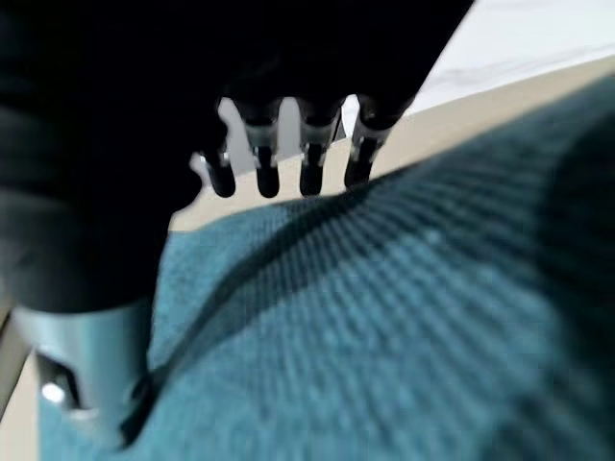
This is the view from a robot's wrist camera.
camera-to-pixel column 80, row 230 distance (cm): 5.2
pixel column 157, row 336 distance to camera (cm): 9.5
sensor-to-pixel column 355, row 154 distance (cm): 15.7
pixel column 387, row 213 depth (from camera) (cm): 7.2
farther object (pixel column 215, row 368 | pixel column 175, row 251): pixel column 175, row 251
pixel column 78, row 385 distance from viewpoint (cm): 6.3
